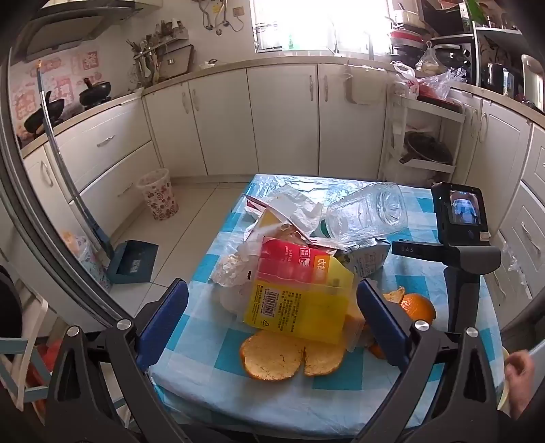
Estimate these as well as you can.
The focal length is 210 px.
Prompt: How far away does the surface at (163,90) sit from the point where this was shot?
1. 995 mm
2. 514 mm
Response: 1.

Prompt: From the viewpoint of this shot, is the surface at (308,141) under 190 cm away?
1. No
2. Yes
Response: 2.

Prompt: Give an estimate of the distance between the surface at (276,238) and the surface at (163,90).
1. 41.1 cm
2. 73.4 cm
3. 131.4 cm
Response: 3.

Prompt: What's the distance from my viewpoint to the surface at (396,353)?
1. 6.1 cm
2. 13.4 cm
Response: 1.

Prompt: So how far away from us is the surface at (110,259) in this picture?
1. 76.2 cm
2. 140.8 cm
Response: 1.

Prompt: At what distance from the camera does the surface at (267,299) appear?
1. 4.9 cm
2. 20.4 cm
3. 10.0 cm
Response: 2.

